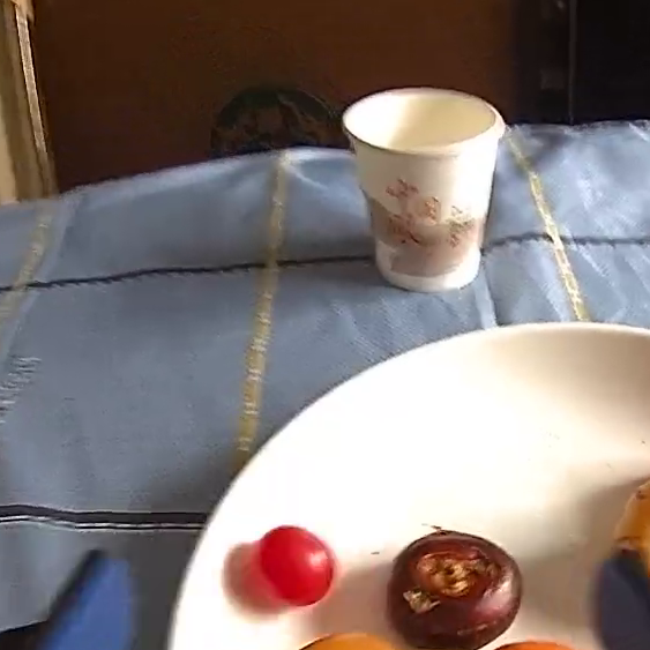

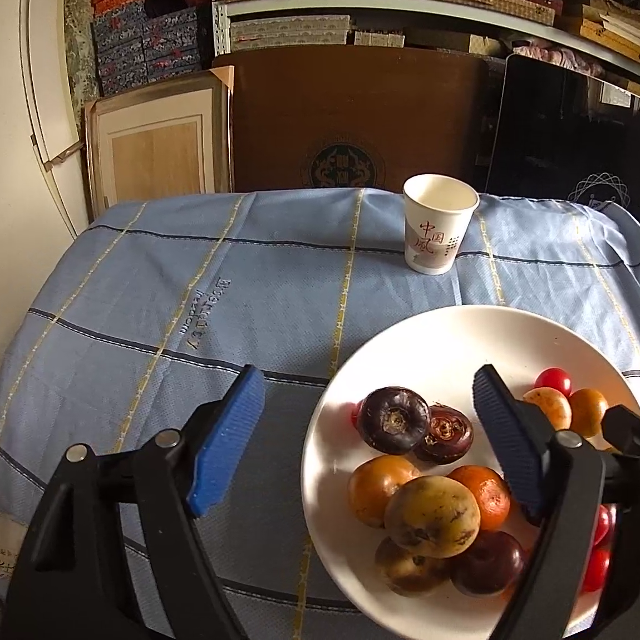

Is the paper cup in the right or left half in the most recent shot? right
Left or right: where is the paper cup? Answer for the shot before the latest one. right
